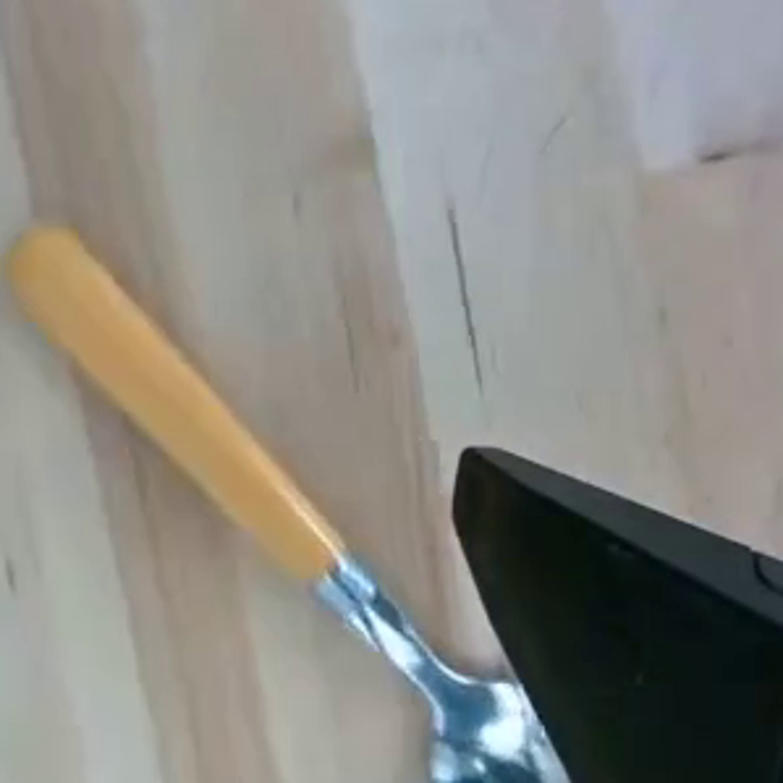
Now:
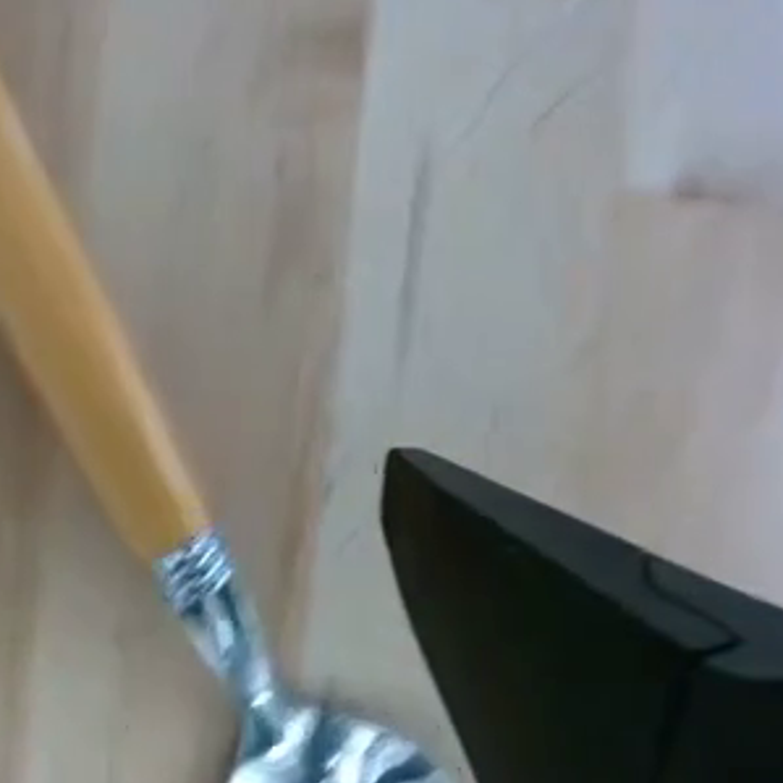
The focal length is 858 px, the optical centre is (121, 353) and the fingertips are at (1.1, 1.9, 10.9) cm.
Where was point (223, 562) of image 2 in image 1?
[367, 577]
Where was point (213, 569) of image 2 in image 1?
[361, 584]
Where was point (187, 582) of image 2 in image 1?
[346, 597]
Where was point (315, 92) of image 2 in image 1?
[341, 190]
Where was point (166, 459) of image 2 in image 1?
[304, 513]
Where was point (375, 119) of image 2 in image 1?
[398, 196]
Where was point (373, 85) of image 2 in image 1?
[388, 170]
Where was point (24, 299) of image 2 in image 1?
[168, 423]
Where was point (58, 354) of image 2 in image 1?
[203, 455]
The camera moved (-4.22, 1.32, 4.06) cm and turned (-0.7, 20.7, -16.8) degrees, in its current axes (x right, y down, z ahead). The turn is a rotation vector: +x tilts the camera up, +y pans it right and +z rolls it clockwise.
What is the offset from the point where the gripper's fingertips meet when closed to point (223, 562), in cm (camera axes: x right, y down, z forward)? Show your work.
In image 1: (367, 577)
Lens distortion: small
With the camera's turn undone = (367, 577) rotated by (0.7, -20.7, 16.8) degrees = (-17, 576)
Disparity in x = -17 − 223 = -240 px
Pixels from centre = -17 − 121 = -138 px
Depth = (focal length × move right − pixels from centre × move ahead) / disparity = (858 × (-4.22) − (-138) × 4.06) / (-240) = (-3620.76 − (-560.28)) / (-240) = -3060.48 / (-240) = 12.8 cm
Right of the camera = (x − centre x) × depth / focal length = (223 − 121) × 12.8 / 858 = 1.5 cm
Down from the camera = (y − centre y) × depth / focal length = (562 − 353) × 12.8 / 858 = 3.1 cm
Offset = (right, down, depth) − fingertips = (1.5, 3.1, 12.8) − (1.1, 1.9, 10.9) = (0.4, 1.2, 1.9) cm
Would closing now pinch that exact spot? no
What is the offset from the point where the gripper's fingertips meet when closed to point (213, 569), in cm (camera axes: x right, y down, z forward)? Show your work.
In image 1: (361, 584)
Lens distortion: small
With the camera's turn undone = (361, 584) rotated by (0.7, -20.7, 16.8) degrees = (-24, 582)
Disparity in x = -24 − 213 = -237 px
Pixels from centre = -24 − 121 = -145 px
Depth = (focal length × move right − pixels from centre × move ahead) / disparity = (858 × (-4.22) − (-145) × 4.06) / (-237) = (-3620.76 − (-588.7)) / (-237) = -3032.06 / (-237) = 12.8 cm
Right of the camera = (x − centre x) × depth / focal length = (213 − 121) × 12.8 / 858 = 1.4 cm
Down from the camera = (y − centre y) × depth / focal length = (569 − 353) × 12.8 / 858 = 3.2 cm
Offset = (right, down, depth) − fingertips = (1.4, 3.2, 12.8) − (1.1, 1.9, 10.9) = (0.3, 1.3, 1.9) cm
Would closing now pinch that exact spot? no
